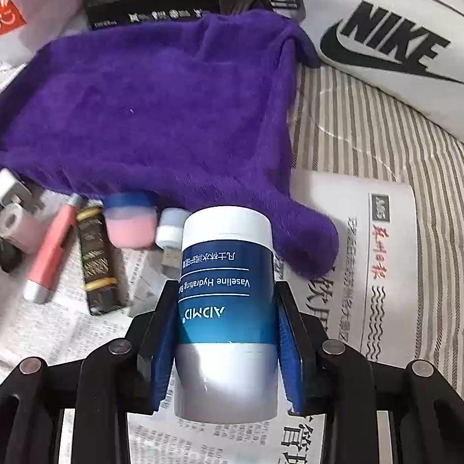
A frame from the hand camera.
For a two-finger grasp, how wide is the white-and-blue cylindrical lotion bottle at pixel (x=227, y=342)? No need to be exact.
Answer:
I'd say 33 millimetres.
Tell which is farther away: the pink pen at pixel (x=41, y=278) or the white-and-blue cylindrical lotion bottle at pixel (x=227, y=342).
Answer:
My answer is the pink pen.
